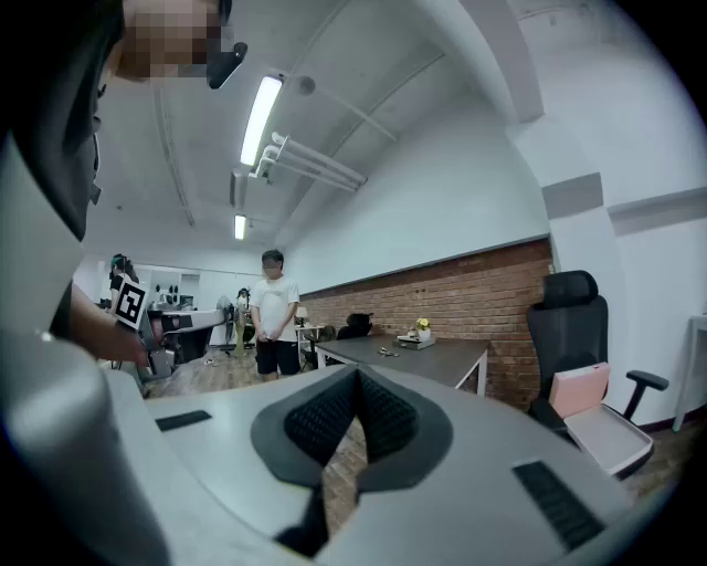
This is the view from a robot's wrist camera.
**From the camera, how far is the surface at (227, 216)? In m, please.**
It's 3.329 metres away.

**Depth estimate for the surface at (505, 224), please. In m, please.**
About 0.857 metres from the camera.

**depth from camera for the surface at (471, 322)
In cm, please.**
That's 111.4 centimetres.

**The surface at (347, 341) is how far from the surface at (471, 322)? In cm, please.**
The distance is about 108.1 centimetres.

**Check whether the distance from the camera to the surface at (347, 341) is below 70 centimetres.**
no

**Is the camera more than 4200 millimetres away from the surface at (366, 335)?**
no

